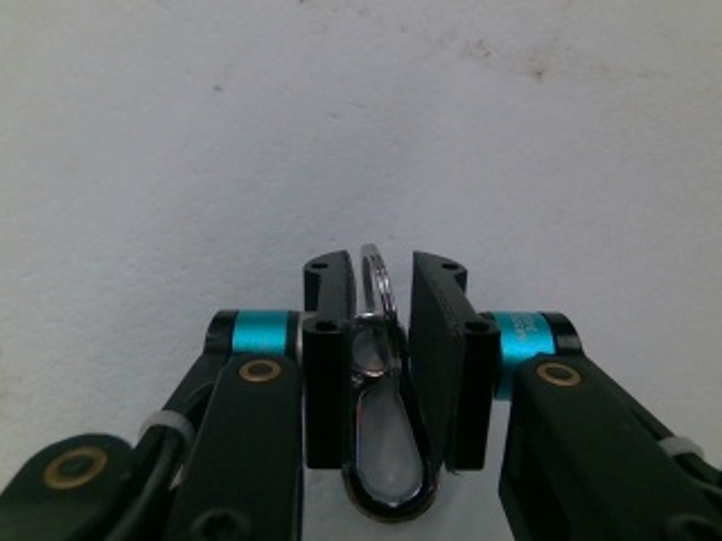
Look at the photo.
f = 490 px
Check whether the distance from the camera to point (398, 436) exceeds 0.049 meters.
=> Yep
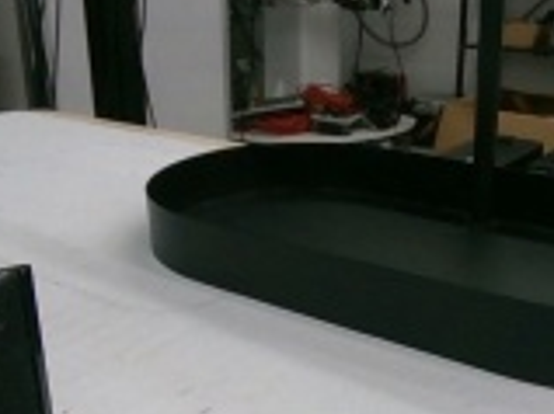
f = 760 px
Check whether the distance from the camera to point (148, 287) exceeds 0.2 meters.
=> Yep
